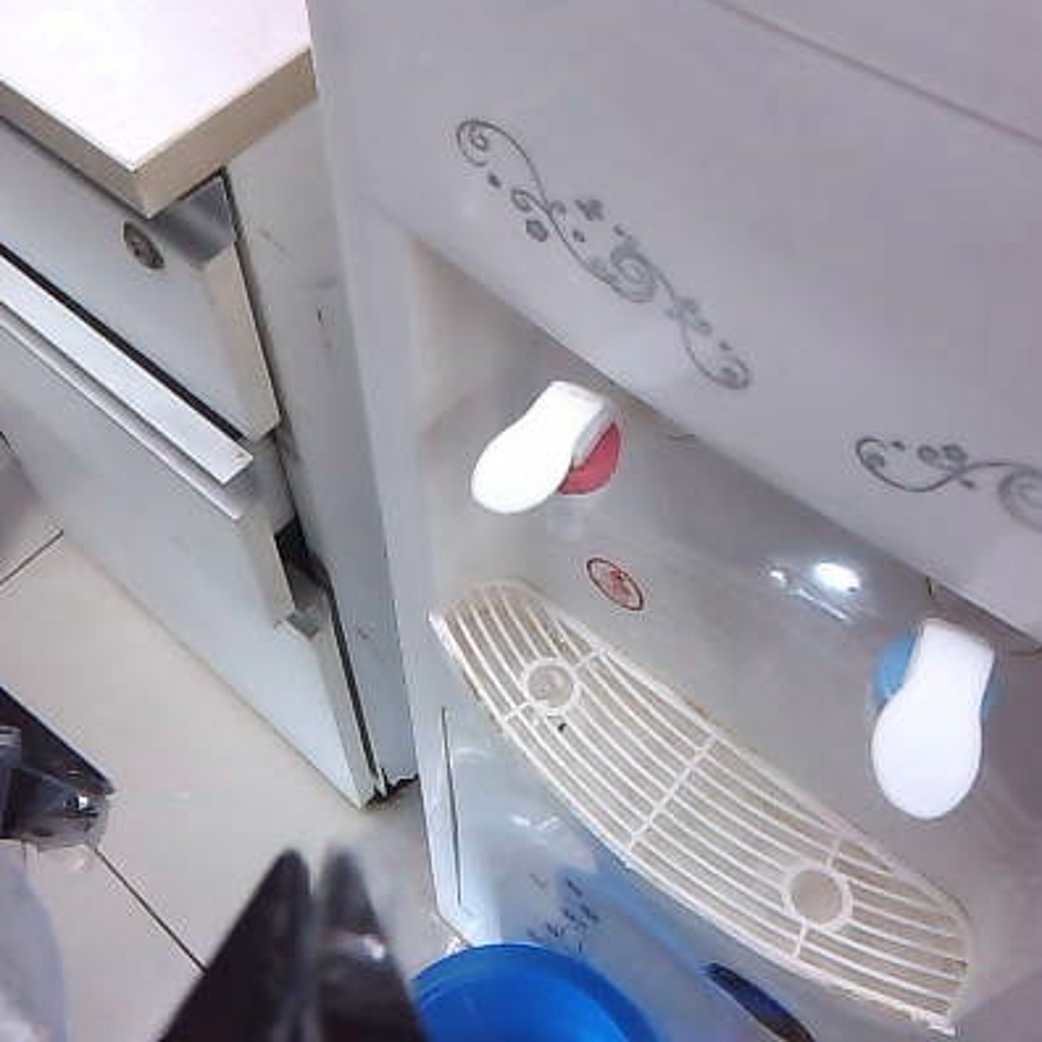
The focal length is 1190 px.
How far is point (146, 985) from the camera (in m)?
0.992
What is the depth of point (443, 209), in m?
0.296
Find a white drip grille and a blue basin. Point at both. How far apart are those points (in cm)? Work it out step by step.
White drip grille: pixel (690, 790), depth ≈ 45.4 cm
Blue basin: pixel (530, 1003), depth ≈ 79.6 cm
Offset across the image ≈ 25.2 cm
Depth offset = 79.6 - 45.4 = 34.2 cm
Total distance = √(offset across the image² + depth offset²) = √(25.2² + 34.2²) = 42.5 cm
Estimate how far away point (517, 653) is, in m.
0.489
